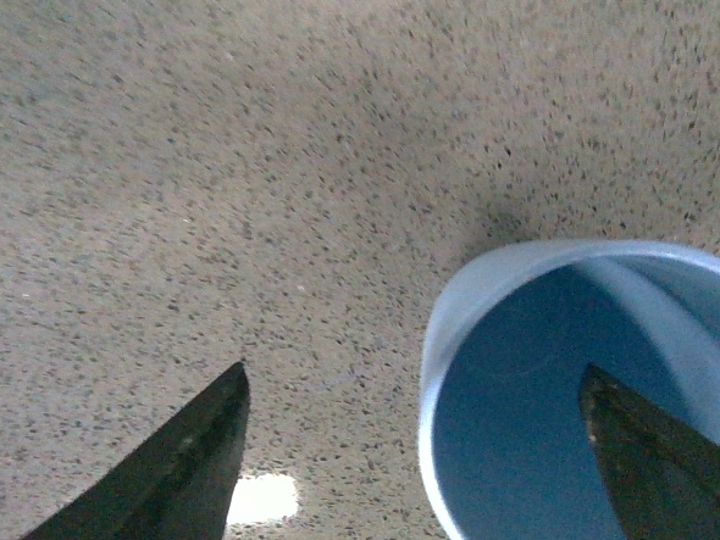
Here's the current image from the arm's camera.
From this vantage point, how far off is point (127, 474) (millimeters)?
about 67 millimetres
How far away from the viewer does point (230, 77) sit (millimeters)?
about 198 millimetres
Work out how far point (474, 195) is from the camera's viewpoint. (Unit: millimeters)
about 194 millimetres
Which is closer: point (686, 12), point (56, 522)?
point (56, 522)
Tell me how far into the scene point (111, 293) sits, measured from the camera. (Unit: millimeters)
about 210 millimetres
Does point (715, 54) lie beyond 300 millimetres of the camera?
no
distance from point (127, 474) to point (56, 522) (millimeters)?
about 10 millimetres
